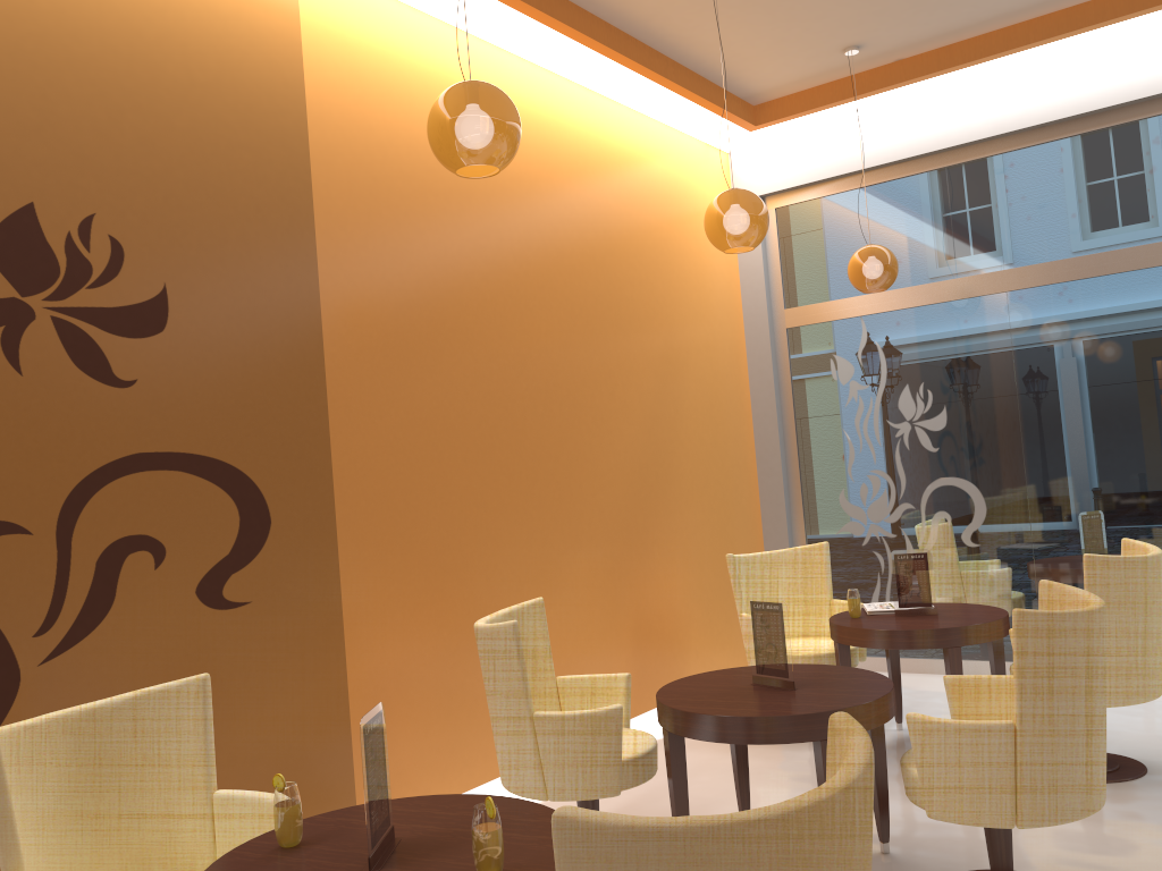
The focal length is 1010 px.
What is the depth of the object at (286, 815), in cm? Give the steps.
Edge pixels: (282, 775), (281, 847)
True span ≈ 17.6 cm
Span in pixels = √((282 - 281)² + (847 - 775)²) = 72 px
Distance = focal length · true span / span in pixels = 1010 · 17.6 / 72 = 246.9 cm
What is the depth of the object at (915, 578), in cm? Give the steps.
Edge pixels: (909, 550), (917, 611)
True span ≈ 31.8 cm
Span in pixels = √((917 - 909)² + (611 - 550)²) = 62 px
Distance = focal length · true span / span in pixels = 1010 · 31.8 / 62 = 518.0 cm
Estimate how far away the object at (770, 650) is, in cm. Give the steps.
Edge pixels: (771, 602), (773, 686)
True span ≈ 31.7 cm
Span in pixels = √((773 - 771)² + (686 - 602)²) = 84 px
Distance = focal length · true span / span in pixels = 1010 · 31.7 / 84 = 381.2 cm
